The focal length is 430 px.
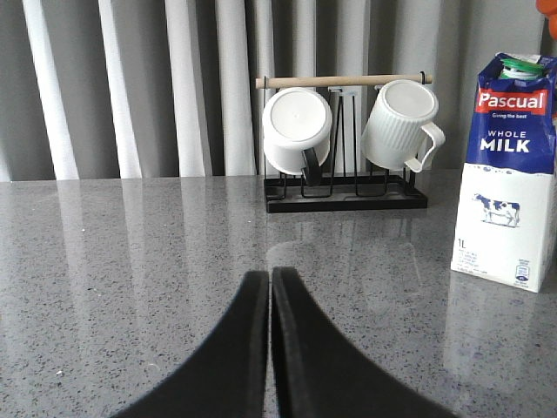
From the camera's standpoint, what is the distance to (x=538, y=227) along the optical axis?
0.374m

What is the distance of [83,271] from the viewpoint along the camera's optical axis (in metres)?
0.438

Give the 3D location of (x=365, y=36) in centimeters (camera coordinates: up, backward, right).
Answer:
(25.5, -71.3, 14.5)

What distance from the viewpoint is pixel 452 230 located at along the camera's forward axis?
1.715 ft

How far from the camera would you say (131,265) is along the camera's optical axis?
1.471 feet

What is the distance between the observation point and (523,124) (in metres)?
0.365

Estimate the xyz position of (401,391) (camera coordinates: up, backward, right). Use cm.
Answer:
(-3.0, -6.4, 1.8)

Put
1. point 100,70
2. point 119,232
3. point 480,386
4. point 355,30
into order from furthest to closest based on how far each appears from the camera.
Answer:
point 100,70, point 355,30, point 119,232, point 480,386

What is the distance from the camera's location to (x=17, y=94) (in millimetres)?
768

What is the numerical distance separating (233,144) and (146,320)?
1.524ft

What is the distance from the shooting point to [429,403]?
2.42 inches

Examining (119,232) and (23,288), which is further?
(119,232)

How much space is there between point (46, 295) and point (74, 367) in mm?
118

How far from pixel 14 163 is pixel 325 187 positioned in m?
0.566

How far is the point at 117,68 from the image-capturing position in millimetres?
724

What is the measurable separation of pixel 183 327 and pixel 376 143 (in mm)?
364

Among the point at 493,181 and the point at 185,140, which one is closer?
the point at 493,181

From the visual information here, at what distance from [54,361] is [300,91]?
388 mm

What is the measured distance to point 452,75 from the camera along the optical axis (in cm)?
79.3

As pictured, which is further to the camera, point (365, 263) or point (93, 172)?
point (93, 172)

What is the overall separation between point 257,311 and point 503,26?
812mm

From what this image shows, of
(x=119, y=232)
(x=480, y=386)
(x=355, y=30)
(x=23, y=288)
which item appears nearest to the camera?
(x=480, y=386)

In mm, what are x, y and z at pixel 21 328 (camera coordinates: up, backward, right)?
(-111, -345, -206)
